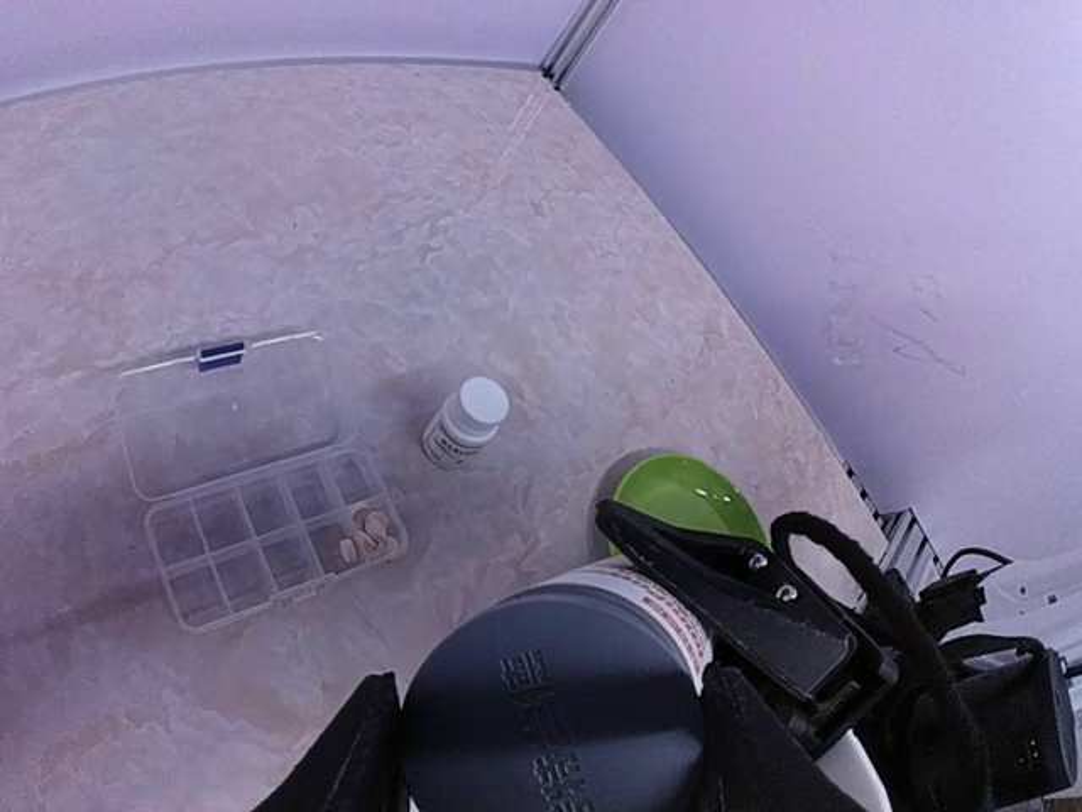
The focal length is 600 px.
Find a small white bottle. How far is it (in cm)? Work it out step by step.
Position in the image: (460, 430)
Endpoints: (445, 402), (486, 443)
Span in pixels = √((486 − 445)² + (443 − 402)²) = 58 px
Physical span ≈ 3.2 cm
Distance from the camera = focal length × physical span / span in pixels = 600 × 3.2 / 58 = 33.1 cm
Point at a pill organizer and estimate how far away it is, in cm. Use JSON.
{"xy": [245, 466], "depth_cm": 29.5}
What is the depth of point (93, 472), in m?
0.248
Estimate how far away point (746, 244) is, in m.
0.667
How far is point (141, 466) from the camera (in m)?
0.264
